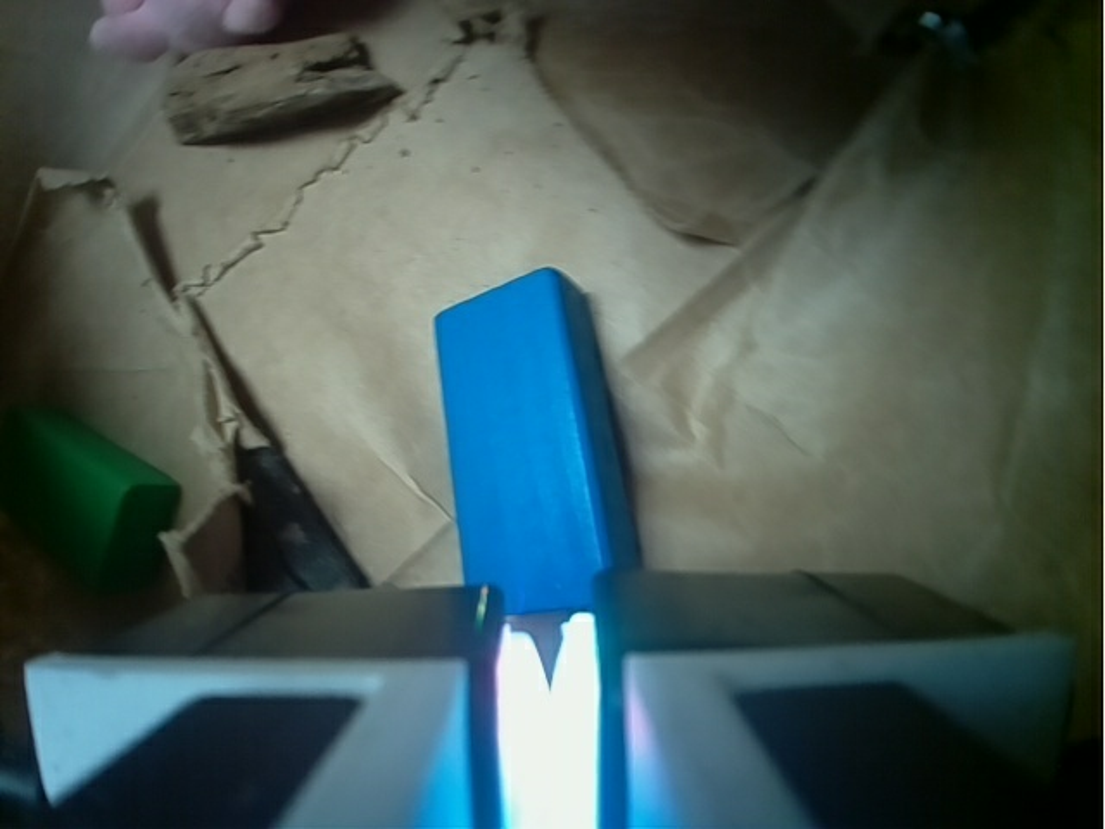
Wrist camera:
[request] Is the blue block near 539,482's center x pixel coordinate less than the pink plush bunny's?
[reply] No.
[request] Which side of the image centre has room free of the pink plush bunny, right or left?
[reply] Right.
